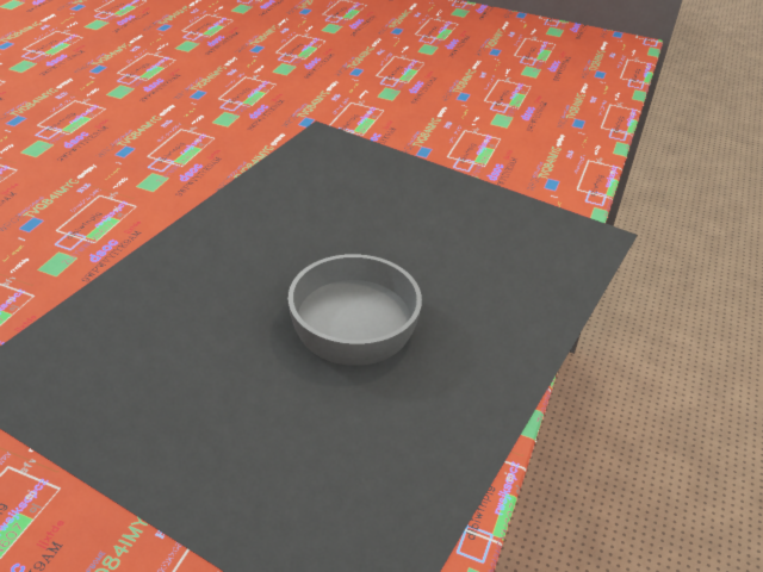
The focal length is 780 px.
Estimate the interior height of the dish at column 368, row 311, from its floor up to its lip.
approx. 2.5 cm

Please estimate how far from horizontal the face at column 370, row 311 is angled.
approx. 0°

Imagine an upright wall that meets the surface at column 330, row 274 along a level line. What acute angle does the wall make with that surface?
approx. 11°

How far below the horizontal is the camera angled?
approx. 41°

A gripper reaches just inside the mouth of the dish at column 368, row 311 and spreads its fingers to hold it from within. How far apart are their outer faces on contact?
approx. 11.0 cm

